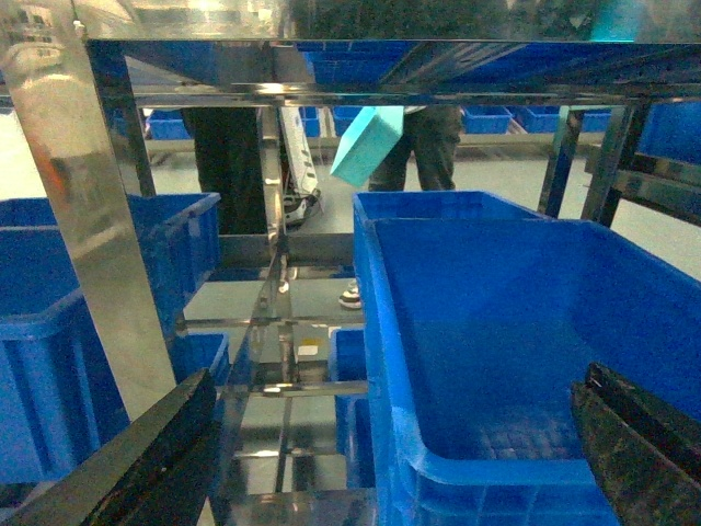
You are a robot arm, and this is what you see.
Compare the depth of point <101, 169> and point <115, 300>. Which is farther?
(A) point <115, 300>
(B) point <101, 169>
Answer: (A)
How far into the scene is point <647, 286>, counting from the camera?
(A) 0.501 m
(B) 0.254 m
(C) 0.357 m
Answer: (A)
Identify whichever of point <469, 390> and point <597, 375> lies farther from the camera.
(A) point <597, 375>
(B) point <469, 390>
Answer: (B)
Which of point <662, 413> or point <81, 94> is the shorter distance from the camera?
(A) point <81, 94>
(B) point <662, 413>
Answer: (B)
